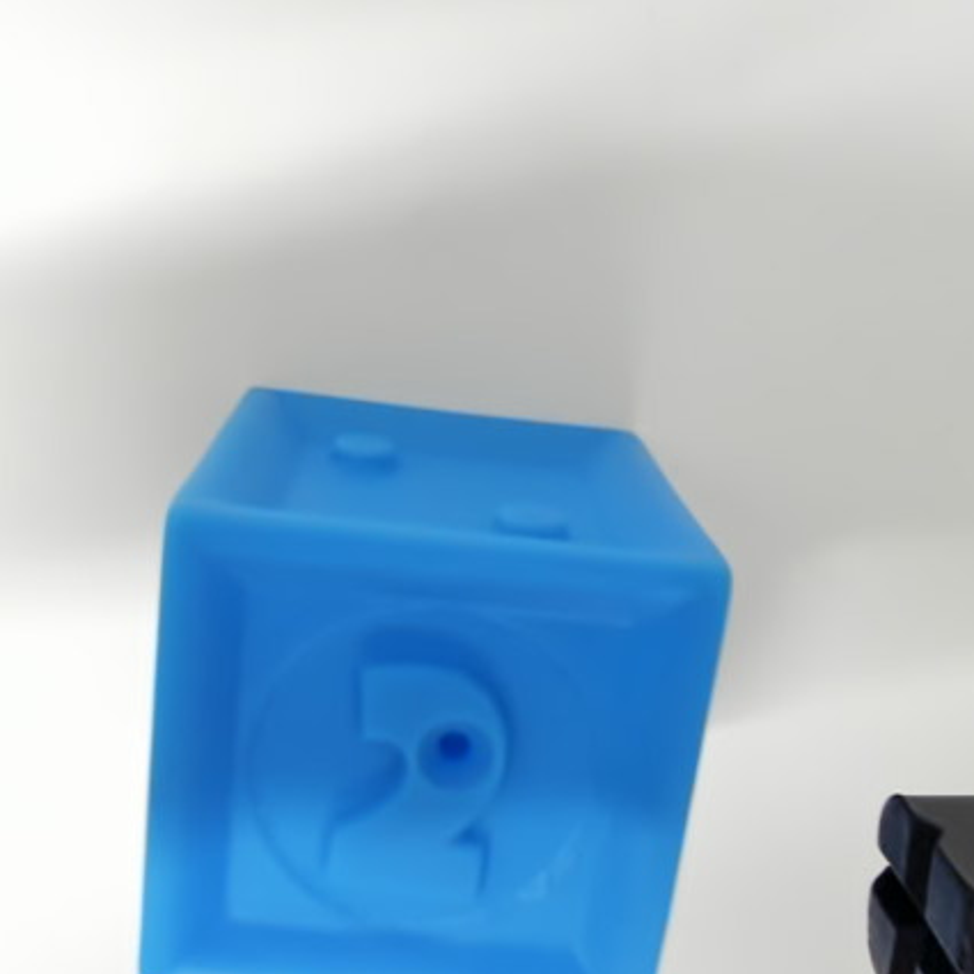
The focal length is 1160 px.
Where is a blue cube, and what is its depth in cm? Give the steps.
Location: (445, 622)
Edges: (156, 683), (699, 736)
Size in pixels = sqrt((699 - 156)**2 + (736 - 683)**2) = 546 px
Actual size ~ 5.3 cm
Distance from the camera = focal length * actual size / size in pixels = 1160 * 5.3 / 546 = 11.3 cm
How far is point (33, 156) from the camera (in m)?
0.148
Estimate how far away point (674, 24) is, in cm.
14.3
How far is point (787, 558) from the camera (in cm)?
16.3
